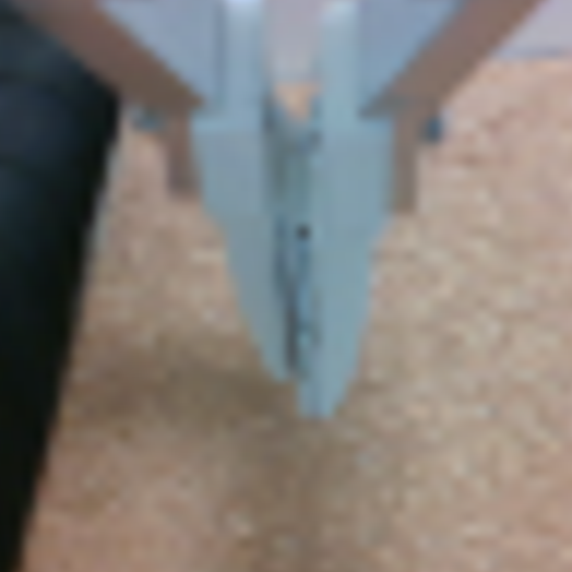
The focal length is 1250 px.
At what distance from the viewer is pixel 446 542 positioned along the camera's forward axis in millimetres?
316

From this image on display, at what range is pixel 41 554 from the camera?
0.337 metres

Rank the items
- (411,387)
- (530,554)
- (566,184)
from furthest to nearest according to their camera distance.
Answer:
(566,184) > (411,387) > (530,554)

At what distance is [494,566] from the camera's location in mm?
308

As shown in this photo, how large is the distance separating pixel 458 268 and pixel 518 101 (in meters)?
0.089

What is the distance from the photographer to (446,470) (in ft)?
1.092

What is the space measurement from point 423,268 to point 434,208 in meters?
0.029

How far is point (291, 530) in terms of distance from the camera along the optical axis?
0.328 m

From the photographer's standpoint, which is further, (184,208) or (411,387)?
(184,208)

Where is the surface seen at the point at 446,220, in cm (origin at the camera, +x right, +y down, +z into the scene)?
(5.3, -2.1, 40.9)

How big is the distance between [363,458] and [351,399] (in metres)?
0.023

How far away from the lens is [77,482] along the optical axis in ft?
1.157

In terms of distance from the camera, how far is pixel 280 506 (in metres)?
0.334

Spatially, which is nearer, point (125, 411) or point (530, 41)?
point (125, 411)

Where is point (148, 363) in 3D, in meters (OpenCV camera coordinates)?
(-0.042, 0.024, 0.383)

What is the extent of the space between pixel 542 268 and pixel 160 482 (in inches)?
5.26

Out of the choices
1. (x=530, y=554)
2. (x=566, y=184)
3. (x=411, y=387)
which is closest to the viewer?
(x=530, y=554)

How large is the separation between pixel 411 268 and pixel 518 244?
0.114 ft

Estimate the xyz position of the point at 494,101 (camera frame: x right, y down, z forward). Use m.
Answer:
(0.075, -0.067, 0.452)

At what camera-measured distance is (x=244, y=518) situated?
33.3 cm

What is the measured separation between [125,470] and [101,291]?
0.078 meters

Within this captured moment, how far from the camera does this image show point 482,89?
459 mm
